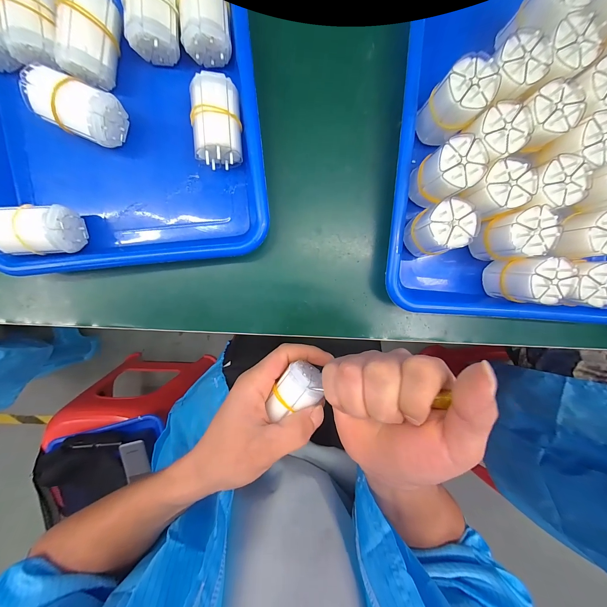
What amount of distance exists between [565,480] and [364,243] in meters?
0.581

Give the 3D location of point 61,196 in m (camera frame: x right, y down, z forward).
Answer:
(-0.226, -0.099, 0.244)

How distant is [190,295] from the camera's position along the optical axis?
0.863 ft

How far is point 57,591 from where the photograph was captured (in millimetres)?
221

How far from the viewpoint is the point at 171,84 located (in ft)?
0.781

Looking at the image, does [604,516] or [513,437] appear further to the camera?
[513,437]

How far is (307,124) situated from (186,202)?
0.450ft

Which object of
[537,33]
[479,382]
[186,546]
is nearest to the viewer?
[479,382]

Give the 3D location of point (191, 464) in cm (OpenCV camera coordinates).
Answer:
(-8.9, 12.9, 20.9)

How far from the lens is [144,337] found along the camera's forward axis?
100.0 centimetres

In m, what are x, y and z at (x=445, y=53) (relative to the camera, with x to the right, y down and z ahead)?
(0.116, -0.204, 0.213)

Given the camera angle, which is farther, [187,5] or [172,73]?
[172,73]

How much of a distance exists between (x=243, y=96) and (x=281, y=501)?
1.200ft

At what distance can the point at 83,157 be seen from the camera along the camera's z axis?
238 millimetres

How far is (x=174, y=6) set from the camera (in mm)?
207

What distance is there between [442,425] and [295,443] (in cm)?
10.2

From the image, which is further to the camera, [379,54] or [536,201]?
[379,54]

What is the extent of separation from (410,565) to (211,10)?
1.582 feet

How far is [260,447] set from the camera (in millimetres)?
192

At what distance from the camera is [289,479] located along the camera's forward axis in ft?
0.900

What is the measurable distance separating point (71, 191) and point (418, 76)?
32.6cm

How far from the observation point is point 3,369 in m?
0.599

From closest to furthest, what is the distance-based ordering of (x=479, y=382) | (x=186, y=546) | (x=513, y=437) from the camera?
(x=479, y=382) < (x=186, y=546) < (x=513, y=437)
